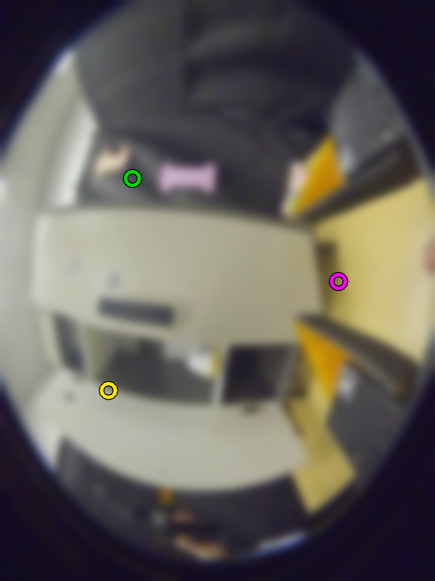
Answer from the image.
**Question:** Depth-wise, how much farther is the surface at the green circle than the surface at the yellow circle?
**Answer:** My estimate is 0.291 m.

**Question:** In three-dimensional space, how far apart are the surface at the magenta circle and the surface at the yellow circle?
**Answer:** The distance is about 0.825 m.

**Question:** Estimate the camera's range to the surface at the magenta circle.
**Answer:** 0.478 m from the camera.

